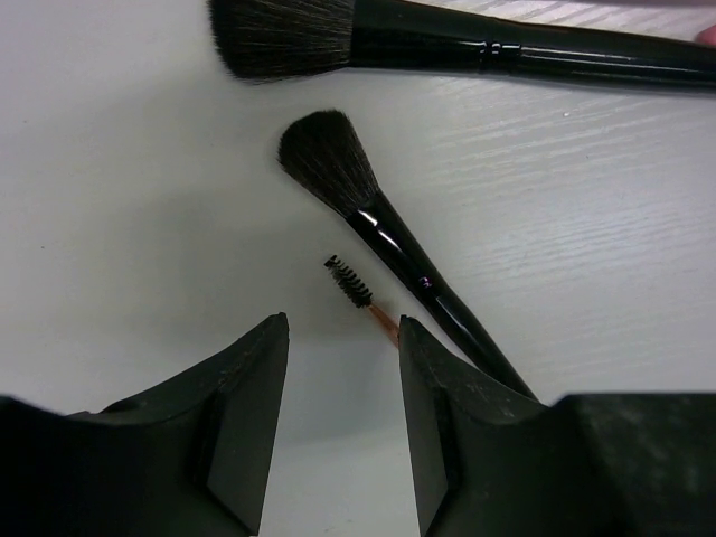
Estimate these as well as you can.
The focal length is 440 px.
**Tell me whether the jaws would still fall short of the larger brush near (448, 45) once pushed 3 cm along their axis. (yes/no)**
Yes

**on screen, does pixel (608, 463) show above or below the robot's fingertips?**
In the image, pixel (608, 463) is below the robot's fingertips.

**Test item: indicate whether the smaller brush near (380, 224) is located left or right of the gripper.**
Looks like right.

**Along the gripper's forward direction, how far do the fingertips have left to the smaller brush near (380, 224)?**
Around 2.3 cm to go.

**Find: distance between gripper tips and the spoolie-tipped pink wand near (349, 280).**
approx 1.7 cm

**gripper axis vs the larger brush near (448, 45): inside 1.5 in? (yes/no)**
No

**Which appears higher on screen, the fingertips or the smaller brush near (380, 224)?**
The smaller brush near (380, 224) is higher in the photo.

